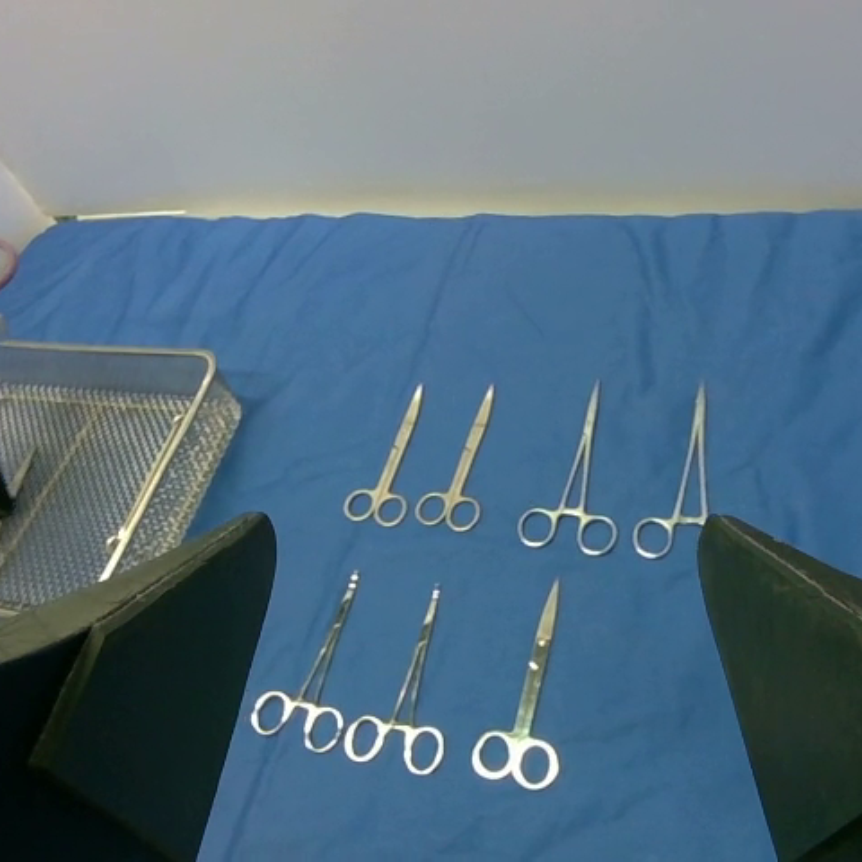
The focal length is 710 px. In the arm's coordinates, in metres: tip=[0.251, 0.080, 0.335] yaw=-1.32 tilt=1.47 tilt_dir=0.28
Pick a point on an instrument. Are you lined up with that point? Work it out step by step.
Instrument: pixel (519, 740)
Where the gripper would land if lowered vertically: (606, 770)
Gap right in the image ≈ -0.053 m
Gap up in the image ≈ 0.020 m
Image right, in the arm's axes = (cos(yaw), sin(yaw)) = (cos(-1.32), sin(-1.32)) = (0.248, -0.969)
Image up, in the arm's axes = (-sin(yaw), cos(yaw)) = (0.969, 0.248)
Move = gap right * image right + gap up * image up = -0.053 * (0.248, -0.969) + 0.020 * (0.969, 0.248) = (0.006, 0.056) m
New position = tip + move = (0.251, 0.080) + (0.006, 0.056) = (0.257, 0.136) m
Length of the move = sqrt(0.006^2 + 0.056^2) = 0.056 m
Lined up (within 0.02 m)? 0.056 >= 0.02, so no
